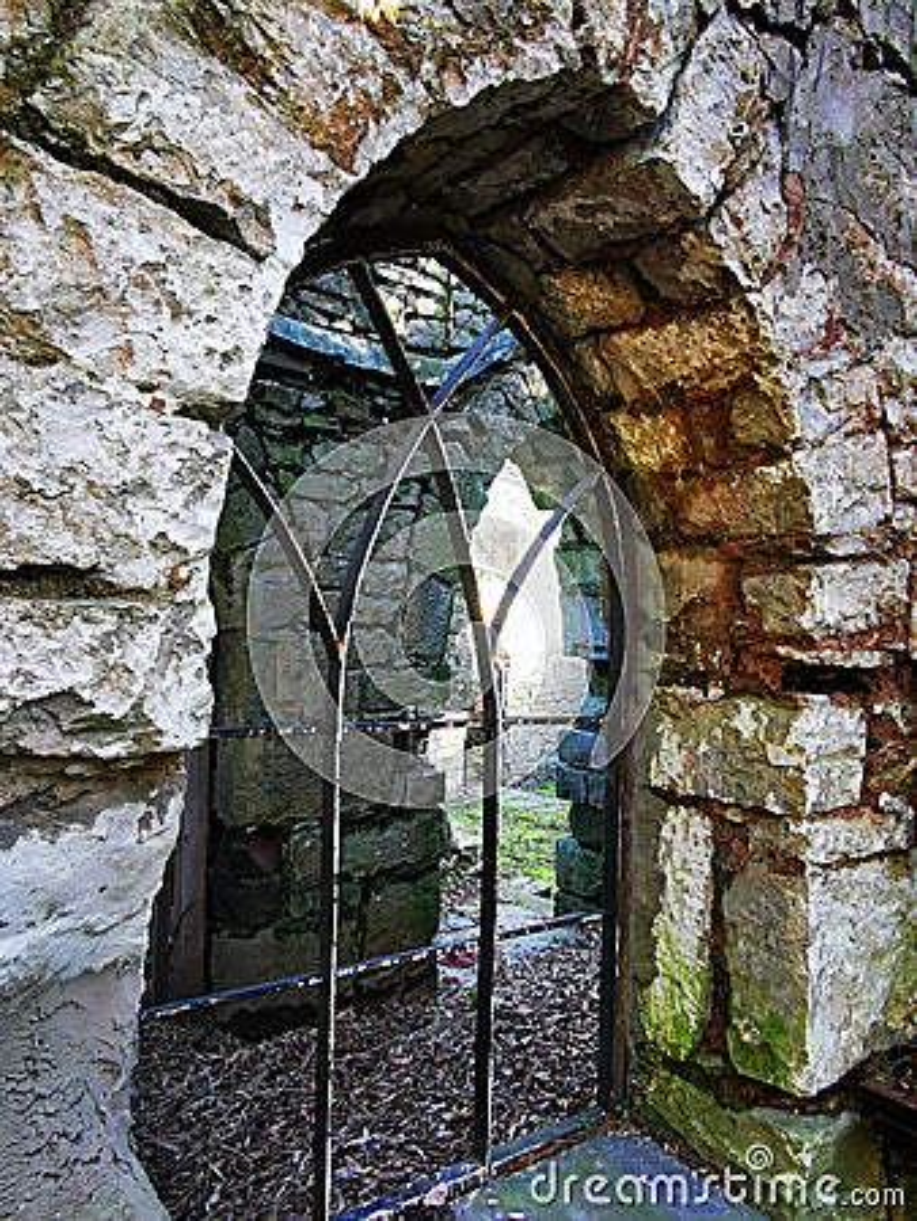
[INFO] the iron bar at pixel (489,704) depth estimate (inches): 91.7
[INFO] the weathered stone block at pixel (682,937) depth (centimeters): 245.2
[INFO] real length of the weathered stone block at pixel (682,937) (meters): 0.447
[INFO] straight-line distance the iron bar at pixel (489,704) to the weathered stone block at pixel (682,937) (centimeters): 56.8
